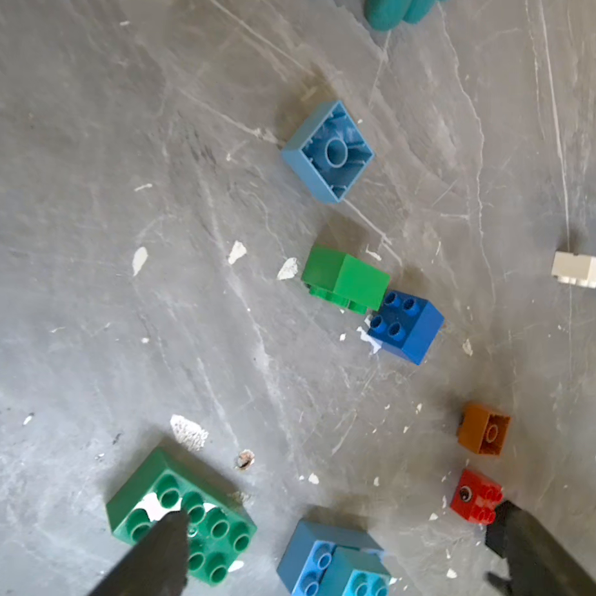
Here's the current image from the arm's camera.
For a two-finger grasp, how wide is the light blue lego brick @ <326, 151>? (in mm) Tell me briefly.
The light blue lego brick @ <326, 151> has a width of 35mm.

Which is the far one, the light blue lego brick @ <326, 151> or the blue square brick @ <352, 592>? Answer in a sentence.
Depth comparison of the light blue lego brick @ <326, 151> and the blue square brick @ <352, 592>: the farther is the blue square brick.

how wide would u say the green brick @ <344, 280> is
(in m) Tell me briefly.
The true width of the green brick @ <344, 280> is 0.023m.

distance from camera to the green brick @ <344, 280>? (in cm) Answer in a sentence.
The green brick @ <344, 280> has a depth from the camera of 20.9cm.

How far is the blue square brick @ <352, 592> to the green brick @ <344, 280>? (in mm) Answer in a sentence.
The Euclidean distance from the blue square brick @ <352, 592> to the green brick @ <344, 280> measures 163mm.

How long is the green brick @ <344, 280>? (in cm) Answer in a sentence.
The physical length of the green brick @ <344, 280> comes to roughly 4.3cm.

